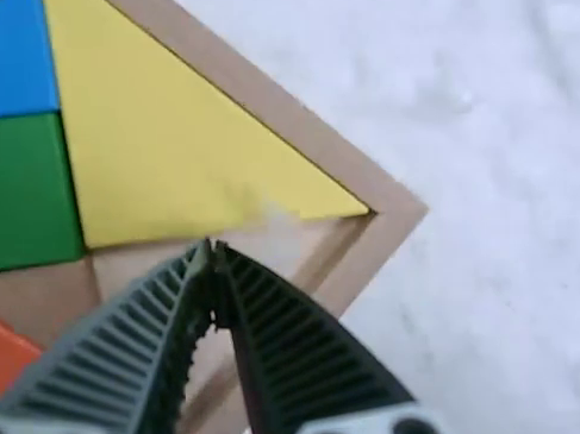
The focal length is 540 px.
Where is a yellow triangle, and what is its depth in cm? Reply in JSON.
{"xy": [173, 162], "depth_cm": 13.5}
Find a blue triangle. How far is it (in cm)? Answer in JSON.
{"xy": [0, 74], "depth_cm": 12.9}
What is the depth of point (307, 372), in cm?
8.9
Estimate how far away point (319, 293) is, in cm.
14.0
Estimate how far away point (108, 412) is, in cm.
8.1
